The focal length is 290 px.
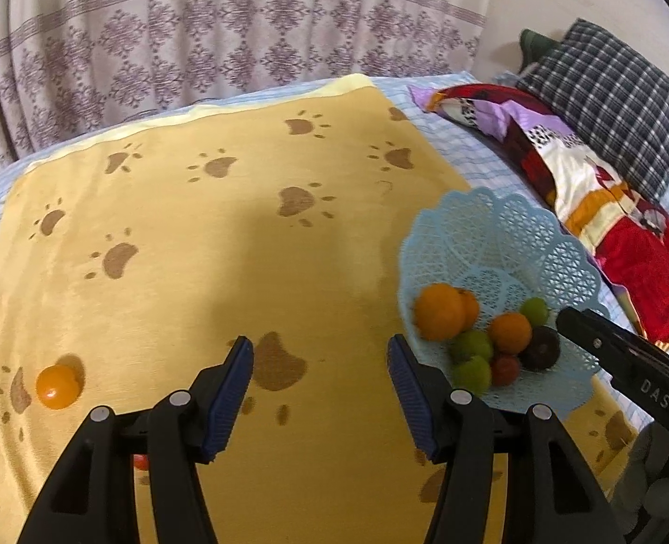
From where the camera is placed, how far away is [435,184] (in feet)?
1.08

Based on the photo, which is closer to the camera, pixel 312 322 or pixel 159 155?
pixel 312 322

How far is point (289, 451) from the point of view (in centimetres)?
16.3

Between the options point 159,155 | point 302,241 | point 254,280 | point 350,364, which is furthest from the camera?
point 159,155

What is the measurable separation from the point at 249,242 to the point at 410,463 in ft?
0.74

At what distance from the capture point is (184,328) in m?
0.20

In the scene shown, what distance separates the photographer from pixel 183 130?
34.2cm

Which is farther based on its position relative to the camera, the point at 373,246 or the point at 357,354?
the point at 373,246

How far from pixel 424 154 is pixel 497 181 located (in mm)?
126

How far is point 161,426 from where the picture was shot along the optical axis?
0.06 meters

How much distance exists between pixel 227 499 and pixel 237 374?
126mm

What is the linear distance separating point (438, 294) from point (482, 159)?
1.101 feet

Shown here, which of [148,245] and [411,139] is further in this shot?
[411,139]

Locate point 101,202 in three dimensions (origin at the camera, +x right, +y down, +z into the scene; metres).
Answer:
(-0.278, -0.082, 0.257)

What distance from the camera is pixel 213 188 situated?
292 mm

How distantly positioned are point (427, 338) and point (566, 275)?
0.18 meters

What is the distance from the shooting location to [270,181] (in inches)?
11.98

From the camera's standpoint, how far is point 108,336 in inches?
7.13

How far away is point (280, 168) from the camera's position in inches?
12.56

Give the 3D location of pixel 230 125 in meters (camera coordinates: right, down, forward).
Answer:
(-0.148, -0.212, 0.361)

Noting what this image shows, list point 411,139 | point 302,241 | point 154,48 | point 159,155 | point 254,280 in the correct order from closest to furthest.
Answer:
point 254,280 < point 302,241 < point 159,155 < point 411,139 < point 154,48

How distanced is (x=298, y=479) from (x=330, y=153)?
34.3cm

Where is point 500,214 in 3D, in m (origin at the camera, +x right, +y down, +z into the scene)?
(0.168, -0.056, 0.254)
